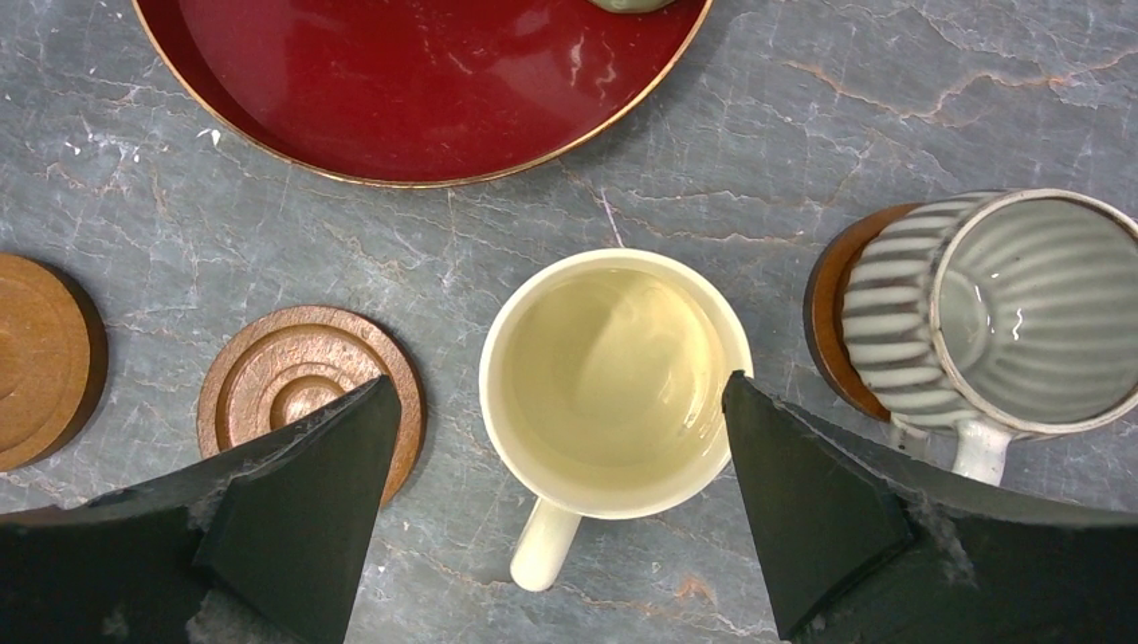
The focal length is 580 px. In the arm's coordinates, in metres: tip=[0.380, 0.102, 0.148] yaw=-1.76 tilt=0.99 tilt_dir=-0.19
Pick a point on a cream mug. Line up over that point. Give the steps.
Cream mug: pixel (613, 349)
Going straight down, the gripper lands at: (561, 385)
Error right in the picture ≈ 0.024 m
Error up in the picture ≈ 0.017 m
Picture right, in the arm's axes = (cos(yaw), sin(yaw)) = (cos(-1.76), sin(-1.76)) = (-0.188, -0.982)
Picture up, in the arm's axes = (-sin(yaw), cos(yaw)) = (0.982, -0.188)
Move = error right · picture right + error up · picture up = 0.024 · (-0.188, -0.982) + 0.017 · (0.982, -0.188) = (0.012, -0.027) m
New position = tip + move = (0.380, 0.102) + (0.012, -0.027) = (0.392, 0.075) m
Distance to move = √(0.012² + (-0.027)²) = 0.030 m
Lined up to begin with (within 0.02 m)? 0.030 ≥ 0.02, so no
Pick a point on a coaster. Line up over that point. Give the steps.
Coaster: pixel (53, 334)
Going straight down, the gripper lands at: (561, 385)
Error right in the picture ≈ -0.250 m
Error up in the picture ≈ 0.025 m
Picture right, in the arm's axes = (cos(yaw), sin(yaw)) = (cos(-1.76), sin(-1.76)) = (-0.188, -0.982)
Picture up, in the arm's axes = (-sin(yaw), cos(yaw)) = (0.982, -0.188)
Move = error right · picture right + error up · picture up = -0.250 · (-0.188, -0.982) + 0.025 · (0.982, -0.188) = (0.072, 0.241) m
New position = tip + move = (0.380, 0.102) + (0.072, 0.241) = (0.452, 0.343) m
Distance to move = √(0.072² + 0.241²) = 0.252 m
Lined up to begin with (within 0.02 m)? 0.252 ≥ 0.02, so no
